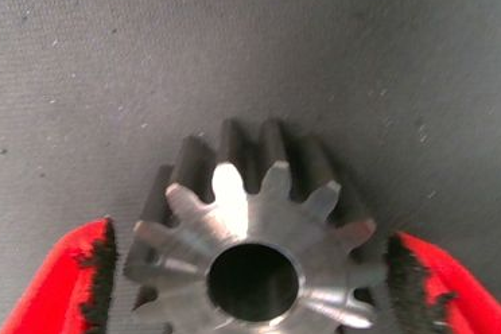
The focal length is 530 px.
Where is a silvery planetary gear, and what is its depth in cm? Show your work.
Location: (255, 278)
Edges: (145, 207), (374, 312)
Span in the image = √((374 - 145)² + (312 - 207)²) = 252 px
Actual span ≈ 4.1 cm
Depth = focal length · actual span / span in the image = 530 · 4.1 / 252 = 8.6 cm
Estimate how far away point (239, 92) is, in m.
0.102
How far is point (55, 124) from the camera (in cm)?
10.5
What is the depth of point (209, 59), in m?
0.100
